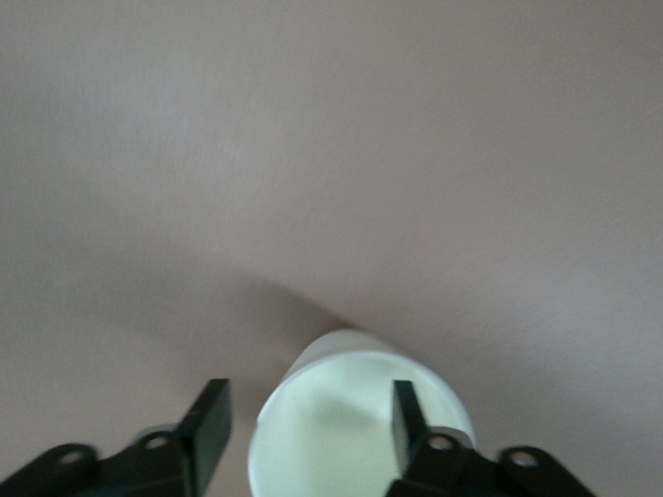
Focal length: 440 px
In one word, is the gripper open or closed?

Open

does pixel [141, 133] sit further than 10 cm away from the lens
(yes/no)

yes

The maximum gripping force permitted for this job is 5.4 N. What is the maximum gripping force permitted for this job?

The maximum gripping force permitted is 5.4 N.

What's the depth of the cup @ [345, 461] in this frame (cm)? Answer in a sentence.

Along the camera's viewing axis, the cup @ [345, 461] is 20.5 cm out.

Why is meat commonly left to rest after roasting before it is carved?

Resting allows the meat to retain more of its juices when it is carved.

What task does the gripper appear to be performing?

The gripper appears to be positioned to grasp a white cup by its rim.

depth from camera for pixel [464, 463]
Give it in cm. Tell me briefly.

Pixel [464, 463] sits 11.0 cm from the camera.

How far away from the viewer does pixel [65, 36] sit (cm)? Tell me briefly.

The photo places pixel [65, 36] at a depth of 21.9 cm.

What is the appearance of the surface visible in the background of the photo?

A plain, light greyish surface

